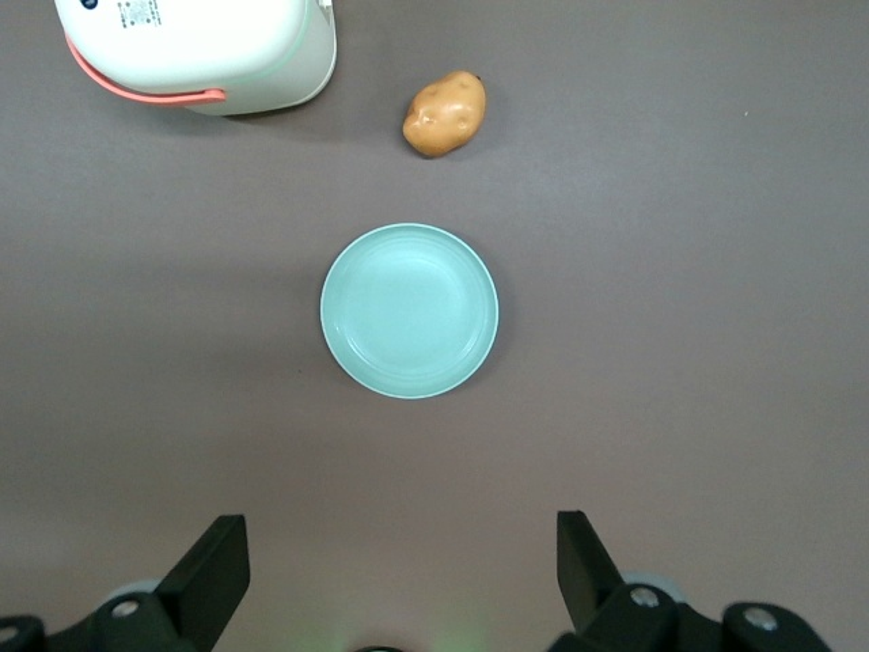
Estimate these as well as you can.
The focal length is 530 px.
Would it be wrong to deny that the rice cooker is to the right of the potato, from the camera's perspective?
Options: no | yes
no
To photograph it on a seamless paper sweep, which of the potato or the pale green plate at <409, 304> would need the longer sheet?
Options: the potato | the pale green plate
the pale green plate
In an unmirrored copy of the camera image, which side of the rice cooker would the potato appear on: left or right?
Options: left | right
right
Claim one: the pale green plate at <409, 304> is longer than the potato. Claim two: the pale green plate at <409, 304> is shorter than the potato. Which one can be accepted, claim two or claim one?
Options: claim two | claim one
claim one
